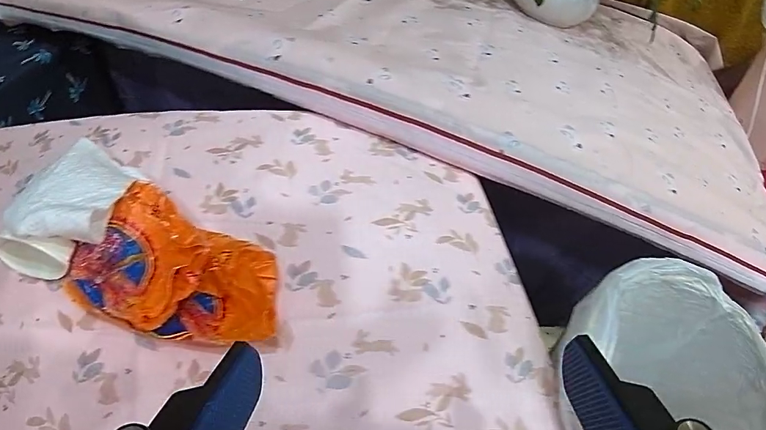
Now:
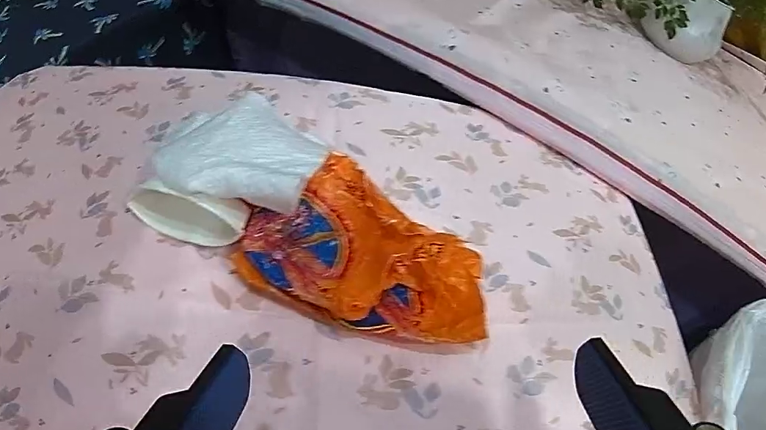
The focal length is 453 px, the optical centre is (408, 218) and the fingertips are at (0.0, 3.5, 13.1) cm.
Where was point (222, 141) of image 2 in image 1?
[45, 188]
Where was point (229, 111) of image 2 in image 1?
[60, 159]
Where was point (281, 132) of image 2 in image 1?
[97, 170]
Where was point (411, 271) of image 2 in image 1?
[209, 280]
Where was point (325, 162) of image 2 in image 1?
[128, 192]
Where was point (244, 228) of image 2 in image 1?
[70, 261]
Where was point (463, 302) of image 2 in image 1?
[255, 304]
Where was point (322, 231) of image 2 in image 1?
[133, 254]
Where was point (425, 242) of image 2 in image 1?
[215, 251]
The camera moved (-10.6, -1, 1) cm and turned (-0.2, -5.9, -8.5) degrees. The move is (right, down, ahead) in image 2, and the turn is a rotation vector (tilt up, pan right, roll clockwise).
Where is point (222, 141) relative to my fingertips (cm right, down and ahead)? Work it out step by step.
In image 1: (45, 188)
Lens distortion: too large to triangulate
Depth ≈ 24.5 cm
Right of the camera ≈ -10.8 cm
Down from the camera ≈ -4.5 cm
Offset = (right, down, depth) - fingertips = (-10.8, -4.5, 24.5) - (0.0, 3.5, 13.1) = (-10.8, -8.0, 11.4) cm
Between the fingers? no
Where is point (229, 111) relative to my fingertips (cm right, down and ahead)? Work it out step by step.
In image 1: (60, 159)
Lens distortion: too large to triangulate
Depth ≈ 27.5 cm
Right of the camera ≈ -11.8 cm
Down from the camera ≈ -7.0 cm
Offset = (right, down, depth) - fingertips = (-11.8, -7.0, 27.5) - (0.0, 3.5, 13.1) = (-11.8, -10.5, 14.4) cm
Between the fingers? no
